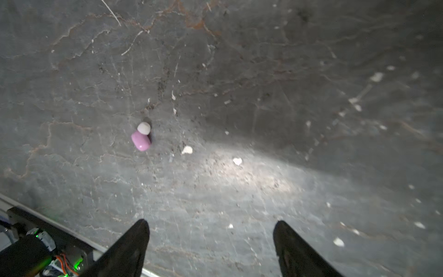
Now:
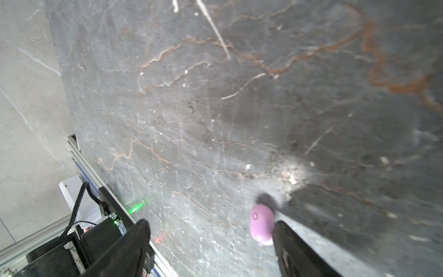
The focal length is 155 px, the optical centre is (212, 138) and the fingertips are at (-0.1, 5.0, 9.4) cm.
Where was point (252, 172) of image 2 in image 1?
[152, 103]
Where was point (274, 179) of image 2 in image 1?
[164, 102]
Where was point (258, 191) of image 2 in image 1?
[158, 117]
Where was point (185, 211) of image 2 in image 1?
[114, 171]
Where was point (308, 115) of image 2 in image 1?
[169, 51]
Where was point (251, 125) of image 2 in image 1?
[143, 68]
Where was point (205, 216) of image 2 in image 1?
[130, 163]
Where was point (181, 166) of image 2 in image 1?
[102, 126]
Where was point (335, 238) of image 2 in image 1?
[202, 124]
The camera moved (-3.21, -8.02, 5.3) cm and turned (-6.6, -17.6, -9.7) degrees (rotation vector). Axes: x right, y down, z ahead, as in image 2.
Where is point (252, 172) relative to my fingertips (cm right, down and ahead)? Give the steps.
Same point in image 1: (152, 103)
Lens distortion: small
With the camera's turn undone = (152, 103) rotated by (6.6, 17.6, 9.7) degrees = (209, 81)
Disparity in y = 81 - 172 = -91 px
Pixels from centre = 81 - 138 = -57 px
Depth = (focal length * move down - pixels from centre * move ahead) / disparity = (155 * (-8.02) - (-57) * 5.3) / (-91) = (-1243.1 - (-302.1)) / (-91) = -941 / (-91) = 10.3 cm
Right of the camera ~ 2.7 cm
Down from the camera ~ 2.1 cm
Offset = (right, down, depth) - fingertips = (2.7, 2.1, 10.3) - (-0.1, 5.0, 9.4) = (2.8, -2.9, 0.9) cm
Between the fingers? no
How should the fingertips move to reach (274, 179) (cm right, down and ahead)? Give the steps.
Same point in image 1: (164, 102)
Lens distortion: small
With the camera's turn undone = (164, 102) rotated by (6.6, 17.6, 9.7) degrees = (220, 81)
Disparity in y = 81 - 179 = -98 px
Pixels from centre = 81 - 138 = -57 px
Depth = (focal length * move down - pixels from centre * move ahead) / disparity = (155 * (-8.02) - (-57) * 5.3) / (-98) = (-1243.1 - (-302.1)) / (-98) = -941 / (-98) = 9.6 cm
Right of the camera ~ 3.8 cm
Down from the camera ~ 2.3 cm
Offset = (right, down, depth) - fingertips = (3.8, 2.3, 9.6) - (-0.1, 5.0, 9.4) = (3.9, -2.7, 0.2) cm
Between the fingers? no
